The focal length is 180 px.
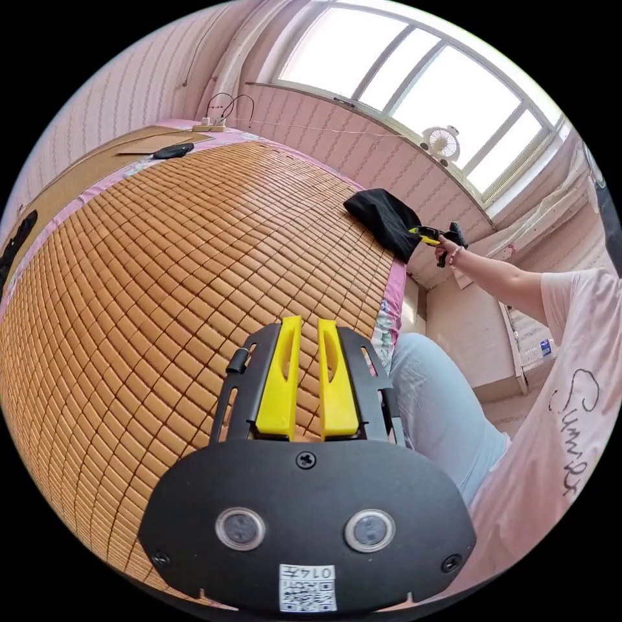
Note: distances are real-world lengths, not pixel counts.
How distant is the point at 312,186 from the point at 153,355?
2.427 ft

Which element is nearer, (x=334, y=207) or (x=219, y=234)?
(x=219, y=234)

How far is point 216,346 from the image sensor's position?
0.821 feet

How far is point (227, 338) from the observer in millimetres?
263

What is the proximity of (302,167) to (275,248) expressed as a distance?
63.2 cm

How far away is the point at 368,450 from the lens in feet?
0.156

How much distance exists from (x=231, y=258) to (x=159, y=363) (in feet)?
0.769

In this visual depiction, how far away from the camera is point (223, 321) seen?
0.896 feet

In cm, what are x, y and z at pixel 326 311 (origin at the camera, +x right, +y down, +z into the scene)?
(2.8, -0.9, 36.1)

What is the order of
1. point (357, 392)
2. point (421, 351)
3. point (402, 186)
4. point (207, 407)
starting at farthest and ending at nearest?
1. point (402, 186)
2. point (421, 351)
3. point (207, 407)
4. point (357, 392)

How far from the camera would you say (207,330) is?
0.256 m

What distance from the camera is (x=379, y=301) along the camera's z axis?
1.442ft

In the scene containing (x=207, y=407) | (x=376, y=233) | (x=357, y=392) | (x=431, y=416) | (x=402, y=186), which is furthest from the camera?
(x=402, y=186)

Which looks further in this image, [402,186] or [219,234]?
[402,186]

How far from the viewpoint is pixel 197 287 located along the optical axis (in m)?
0.279

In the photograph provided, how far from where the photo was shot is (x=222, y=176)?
45.1cm

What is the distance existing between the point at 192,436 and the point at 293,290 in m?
0.299

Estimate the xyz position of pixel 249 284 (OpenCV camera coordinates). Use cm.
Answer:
(-11.7, -6.0, 32.2)

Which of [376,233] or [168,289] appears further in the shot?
[376,233]

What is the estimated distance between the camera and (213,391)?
0.220 metres

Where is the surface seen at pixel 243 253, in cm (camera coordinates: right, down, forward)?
(-14.3, -13.2, 34.9)

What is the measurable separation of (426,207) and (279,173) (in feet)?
4.276

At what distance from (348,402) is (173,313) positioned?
0.987ft
